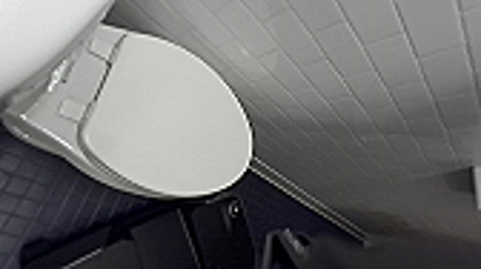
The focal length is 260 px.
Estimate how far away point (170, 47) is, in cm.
62.8
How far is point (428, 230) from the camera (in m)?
1.570
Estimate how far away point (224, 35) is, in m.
0.619
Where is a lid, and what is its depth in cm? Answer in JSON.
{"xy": [167, 133], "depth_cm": 59.6}
